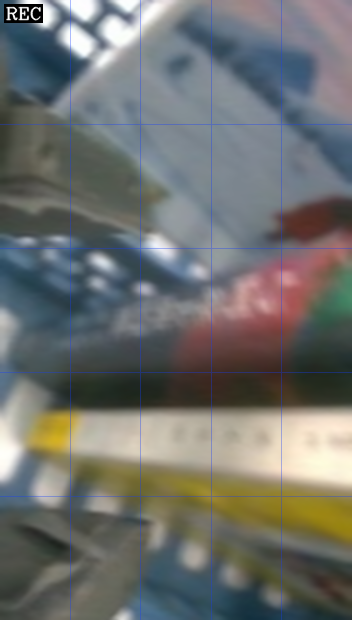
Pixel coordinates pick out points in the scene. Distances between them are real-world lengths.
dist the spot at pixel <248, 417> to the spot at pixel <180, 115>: 4 in
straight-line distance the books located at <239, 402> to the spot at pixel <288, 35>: 4 in
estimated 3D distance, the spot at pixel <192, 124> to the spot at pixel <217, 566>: 7 in
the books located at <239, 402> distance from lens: 6 in
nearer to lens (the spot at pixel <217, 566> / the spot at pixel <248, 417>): the spot at pixel <248, 417>
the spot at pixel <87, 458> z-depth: 8 in
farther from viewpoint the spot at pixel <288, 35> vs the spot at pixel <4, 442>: the spot at pixel <4, 442>
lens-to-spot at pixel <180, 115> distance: 8 in
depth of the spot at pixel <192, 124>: 9 in
